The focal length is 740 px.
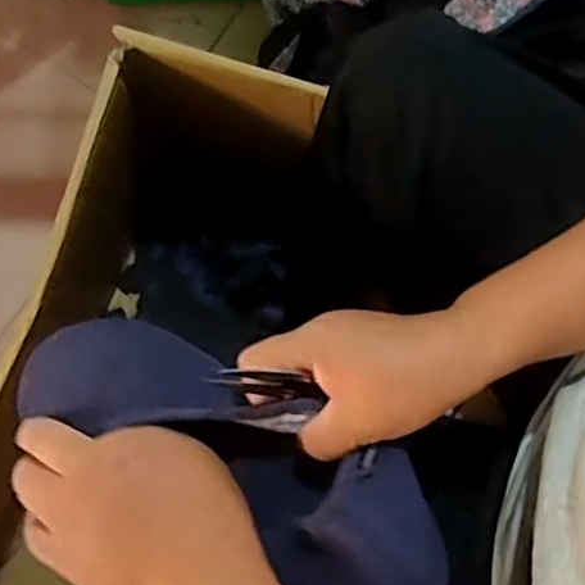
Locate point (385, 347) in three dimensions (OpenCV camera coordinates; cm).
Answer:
(4.8, 2.7, 38.3)

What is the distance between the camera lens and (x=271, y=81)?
643 millimetres

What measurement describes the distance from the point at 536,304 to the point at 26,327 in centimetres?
42.6

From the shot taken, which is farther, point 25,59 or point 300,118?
point 25,59

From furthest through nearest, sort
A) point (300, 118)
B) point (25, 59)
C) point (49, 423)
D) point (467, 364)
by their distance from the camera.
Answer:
1. point (25, 59)
2. point (300, 118)
3. point (49, 423)
4. point (467, 364)

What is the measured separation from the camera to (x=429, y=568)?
0.375 meters

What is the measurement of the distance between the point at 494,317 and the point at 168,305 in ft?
1.998

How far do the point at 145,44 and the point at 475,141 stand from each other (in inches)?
13.44

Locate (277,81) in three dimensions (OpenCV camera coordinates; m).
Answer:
(-0.013, -0.187, 0.640)

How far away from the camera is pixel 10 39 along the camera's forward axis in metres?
1.002

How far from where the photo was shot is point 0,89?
98.5 centimetres

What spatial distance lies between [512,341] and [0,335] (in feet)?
2.523

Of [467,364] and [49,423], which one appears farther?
[49,423]

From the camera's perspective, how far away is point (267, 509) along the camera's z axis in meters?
0.424

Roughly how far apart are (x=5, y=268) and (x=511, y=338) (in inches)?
30.11

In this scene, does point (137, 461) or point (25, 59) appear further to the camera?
point (25, 59)

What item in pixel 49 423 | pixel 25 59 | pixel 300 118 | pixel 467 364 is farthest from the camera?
pixel 25 59

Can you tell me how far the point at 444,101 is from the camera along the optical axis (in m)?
0.472

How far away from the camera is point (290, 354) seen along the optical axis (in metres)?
0.391

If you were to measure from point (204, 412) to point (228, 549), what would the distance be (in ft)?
0.223

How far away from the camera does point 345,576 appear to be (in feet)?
1.263

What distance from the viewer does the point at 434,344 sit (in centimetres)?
38.3

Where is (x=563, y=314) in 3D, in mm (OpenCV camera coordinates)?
(139, 12, 374)
